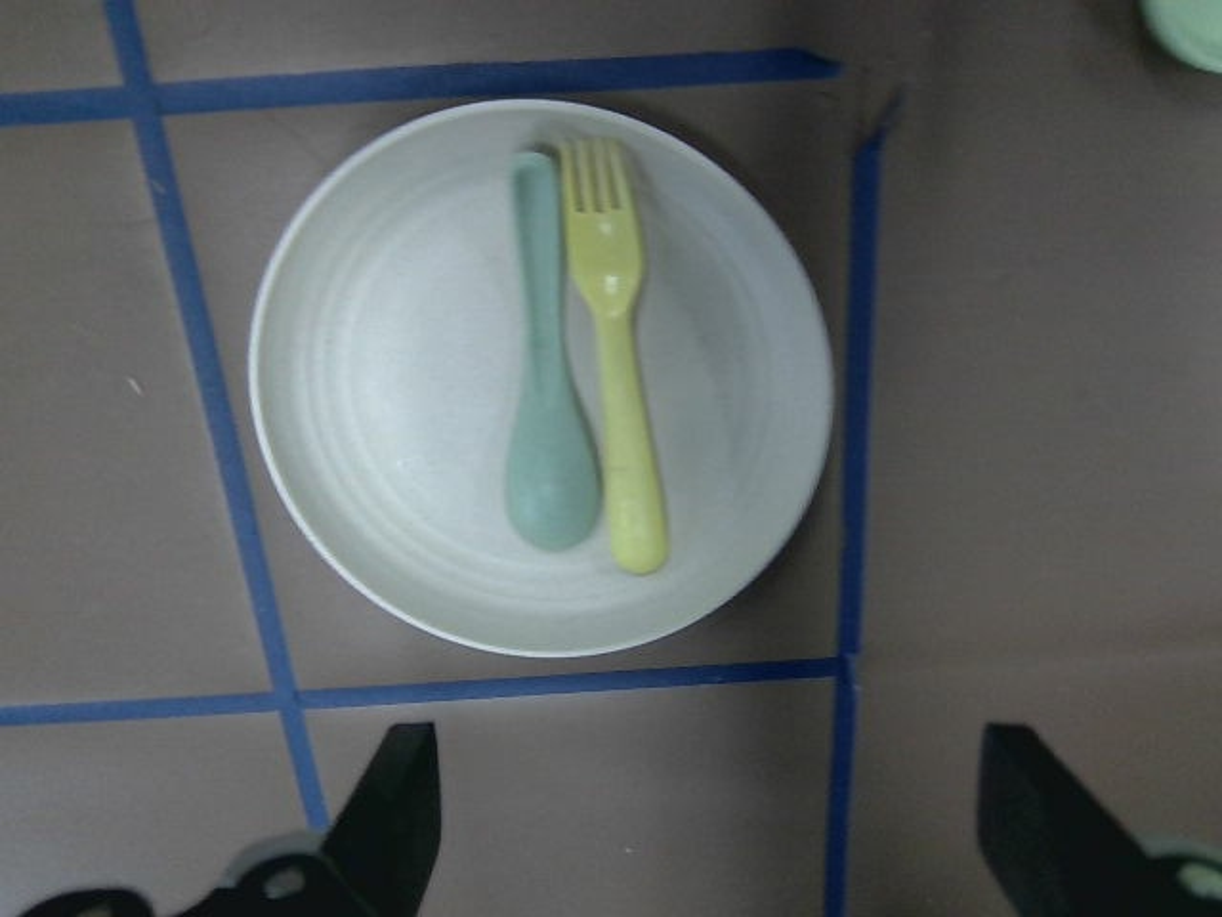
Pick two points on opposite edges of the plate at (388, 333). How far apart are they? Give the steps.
Physical size ≈ 20.3 cm
Opposite edges: (251, 378), (831, 378)
Apparent size = 831 − 251 = 580 px
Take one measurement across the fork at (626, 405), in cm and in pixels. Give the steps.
Physical size ≈ 15.6 cm
Opposite edges: (589, 140), (650, 571)
Apparent size = √((650 − 589)² + (571 − 140)²) = 435 px
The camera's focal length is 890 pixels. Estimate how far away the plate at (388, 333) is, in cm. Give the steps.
Distance = focal length × physical size ÷ apparent size = 890 × 20.3 ÷ 580 = 31.1 cm
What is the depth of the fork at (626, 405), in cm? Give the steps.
Distance = focal length × physical size ÷ apparent size = 890 × 15.6 ÷ 435 = 31.9 cm
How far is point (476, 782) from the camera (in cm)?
39.0
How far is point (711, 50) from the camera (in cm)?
28.7
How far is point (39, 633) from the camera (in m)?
0.353
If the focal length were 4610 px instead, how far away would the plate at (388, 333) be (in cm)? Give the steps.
Distance = focal length × physical size ÷ apparent size = 4610 × 20.3 ÷ 580 = 161.3 cm
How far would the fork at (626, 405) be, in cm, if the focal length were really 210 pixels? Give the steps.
Distance = focal length × physical size ÷ apparent size = 210 × 15.6 ÷ 435 = 7.5 cm
